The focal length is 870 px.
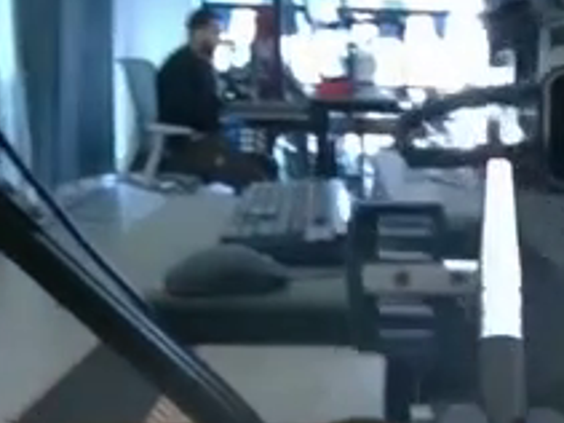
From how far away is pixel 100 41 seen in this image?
491.6cm

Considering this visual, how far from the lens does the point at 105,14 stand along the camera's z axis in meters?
4.900

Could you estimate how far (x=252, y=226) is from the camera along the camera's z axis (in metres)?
0.966

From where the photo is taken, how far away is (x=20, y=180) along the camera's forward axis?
50.2 cm

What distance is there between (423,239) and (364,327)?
4.1 cm

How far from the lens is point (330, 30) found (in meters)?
4.426

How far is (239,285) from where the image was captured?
0.838 metres

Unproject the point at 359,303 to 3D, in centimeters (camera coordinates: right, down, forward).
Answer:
(3.0, 3.5, 32.9)

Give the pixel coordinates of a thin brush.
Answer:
[501,298]

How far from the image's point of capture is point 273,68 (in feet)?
14.440

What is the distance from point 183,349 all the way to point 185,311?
1.058 feet

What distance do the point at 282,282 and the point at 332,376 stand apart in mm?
108

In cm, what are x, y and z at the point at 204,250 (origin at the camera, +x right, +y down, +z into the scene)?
(-7.0, 3.9, 85.3)

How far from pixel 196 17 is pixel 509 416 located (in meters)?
4.588

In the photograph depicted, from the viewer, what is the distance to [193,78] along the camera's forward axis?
14.572 feet
